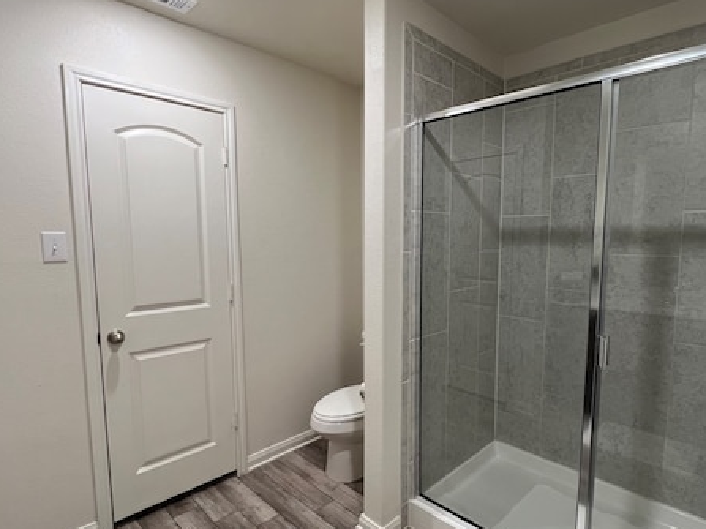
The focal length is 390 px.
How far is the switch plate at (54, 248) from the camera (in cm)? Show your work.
Opposite edges: (54, 230), (54, 263)
Real span: about 13.0 cm
Span in the image = 263 - 230 = 33 px
Distance = focal length * real span / span in the image = 390 * 13.0 / 33 = 153.6 cm
